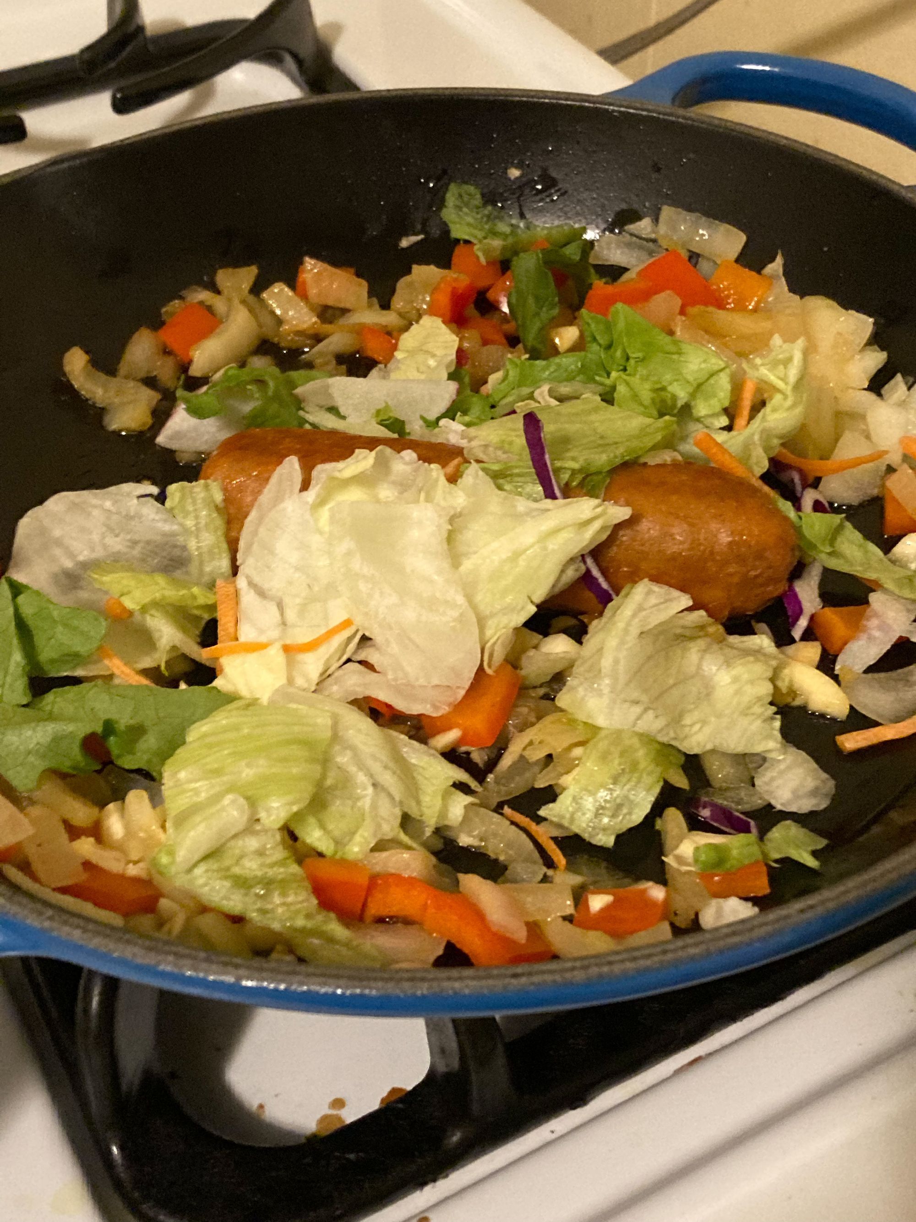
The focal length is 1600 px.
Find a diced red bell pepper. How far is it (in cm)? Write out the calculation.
Location: (622, 911)
Endpoints: (573, 918), (667, 902)
Span in the image = sqrt((667 - 573)^2 + (918 - 902)^2) = 95 px
Physical span ≈ 2.0 cm
Distance from the camera = focal length * physical span / span in the image = 1600 * 2.0 / 95 = 33.7 cm
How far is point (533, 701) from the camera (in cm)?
38.6
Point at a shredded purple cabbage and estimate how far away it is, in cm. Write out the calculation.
Location: (556, 495)
Endpoints: (524, 414), (605, 605)
Span in the image = sqrt((605 - 524)^2 + (605 - 414)^2) = 207 px
Physical span ≈ 5.2 cm
Distance from the camera = focal length * physical span / span in the image = 1600 * 5.2 / 207 = 40.2 cm
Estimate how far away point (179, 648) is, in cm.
38.5
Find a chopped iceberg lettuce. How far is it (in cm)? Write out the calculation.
Location: (674, 676)
Endpoints: (584, 644), (775, 710)
Span in the image = sqrt((775 - 584)^2 + (710 - 644)^2) = 202 px
Physical span ≈ 4.7 cm
Distance from the camera = focal length * physical span / span in the image = 1600 * 4.7 / 202 = 37.2 cm
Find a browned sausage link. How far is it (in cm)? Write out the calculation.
Location: (310, 451)
Endpoints: (200, 475), (455, 446)
Span in the image = sqrt((455 - 200)^2 + (475 - 446)^2) = 257 px
Physical span ≈ 6.4 cm
Distance from the camera = focal length * physical span / span in the image = 1600 * 6.4 / 257 = 39.8 cm
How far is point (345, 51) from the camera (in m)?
0.519
